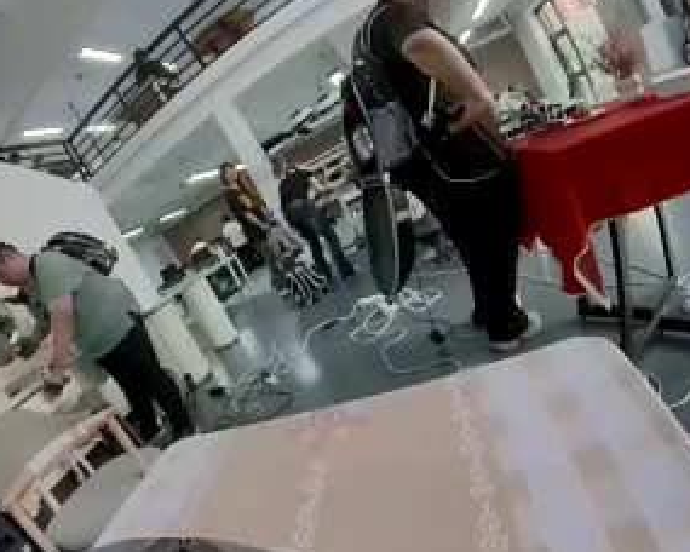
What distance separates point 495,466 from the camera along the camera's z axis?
0.949ft

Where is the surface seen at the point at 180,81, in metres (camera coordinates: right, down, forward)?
(-1.917, -2.672, 4.370)

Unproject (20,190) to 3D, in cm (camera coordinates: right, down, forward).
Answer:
(-244.5, -85.2, 215.3)

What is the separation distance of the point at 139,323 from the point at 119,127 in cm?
439.2

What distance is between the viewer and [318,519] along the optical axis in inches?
11.37

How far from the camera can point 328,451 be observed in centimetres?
37.8

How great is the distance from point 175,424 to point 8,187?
232.0 cm

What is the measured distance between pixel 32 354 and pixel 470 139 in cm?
257.7

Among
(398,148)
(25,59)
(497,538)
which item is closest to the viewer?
(497,538)

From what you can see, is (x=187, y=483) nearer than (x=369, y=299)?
Yes

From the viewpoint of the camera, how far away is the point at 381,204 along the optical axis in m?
1.374

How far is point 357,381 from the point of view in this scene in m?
1.763

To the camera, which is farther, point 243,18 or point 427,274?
point 243,18

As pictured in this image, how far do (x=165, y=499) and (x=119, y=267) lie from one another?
120.22 inches

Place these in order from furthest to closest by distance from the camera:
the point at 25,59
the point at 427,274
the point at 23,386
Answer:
the point at 25,59 → the point at 427,274 → the point at 23,386

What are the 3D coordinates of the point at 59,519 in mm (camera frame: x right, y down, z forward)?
(-757, 689, 653)

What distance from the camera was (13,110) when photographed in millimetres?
4330

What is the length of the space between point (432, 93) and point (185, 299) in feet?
8.861

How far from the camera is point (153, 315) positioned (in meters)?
2.426

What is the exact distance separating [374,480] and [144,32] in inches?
243.95

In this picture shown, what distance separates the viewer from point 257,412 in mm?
1817

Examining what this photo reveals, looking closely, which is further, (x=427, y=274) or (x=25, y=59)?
(x=25, y=59)

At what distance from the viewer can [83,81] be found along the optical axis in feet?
14.959
